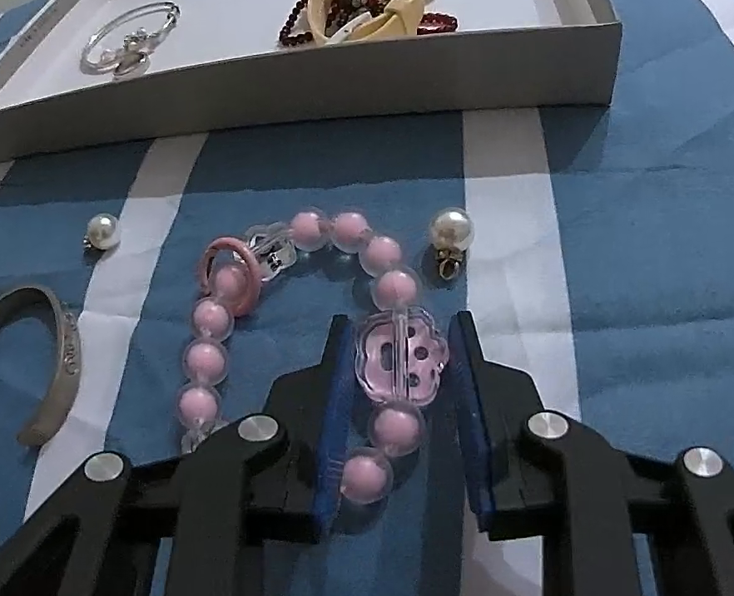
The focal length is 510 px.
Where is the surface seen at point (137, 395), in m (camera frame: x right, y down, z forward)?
(-0.068, 0.031, 0.142)

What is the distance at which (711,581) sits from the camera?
0.155ft

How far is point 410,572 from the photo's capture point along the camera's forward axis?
0.106 m

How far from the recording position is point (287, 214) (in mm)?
166

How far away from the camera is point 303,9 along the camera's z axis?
223 mm

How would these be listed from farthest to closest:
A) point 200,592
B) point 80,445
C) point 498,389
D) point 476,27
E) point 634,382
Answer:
point 476,27 → point 80,445 → point 634,382 → point 498,389 → point 200,592

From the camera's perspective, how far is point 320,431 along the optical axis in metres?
0.084

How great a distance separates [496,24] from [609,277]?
0.438 feet

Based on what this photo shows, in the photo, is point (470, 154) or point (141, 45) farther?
point (141, 45)

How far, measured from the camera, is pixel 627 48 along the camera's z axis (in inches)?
6.98

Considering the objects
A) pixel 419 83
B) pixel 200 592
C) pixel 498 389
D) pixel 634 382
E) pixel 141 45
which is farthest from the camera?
pixel 141 45

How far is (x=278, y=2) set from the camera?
24.5 cm

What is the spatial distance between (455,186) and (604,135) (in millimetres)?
56

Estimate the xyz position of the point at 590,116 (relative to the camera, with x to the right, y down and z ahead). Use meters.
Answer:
(0.079, -0.062, 0.161)

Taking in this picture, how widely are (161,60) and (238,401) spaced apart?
19.8cm

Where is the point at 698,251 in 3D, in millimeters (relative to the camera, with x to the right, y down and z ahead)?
(96, -10, 128)

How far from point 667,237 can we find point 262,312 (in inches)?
4.77

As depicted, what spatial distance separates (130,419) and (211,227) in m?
0.070

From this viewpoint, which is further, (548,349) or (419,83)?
(419,83)

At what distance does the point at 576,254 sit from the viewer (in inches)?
5.40

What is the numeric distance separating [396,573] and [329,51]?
15.2 centimetres

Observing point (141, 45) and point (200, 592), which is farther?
point (141, 45)

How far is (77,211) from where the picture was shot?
0.190m
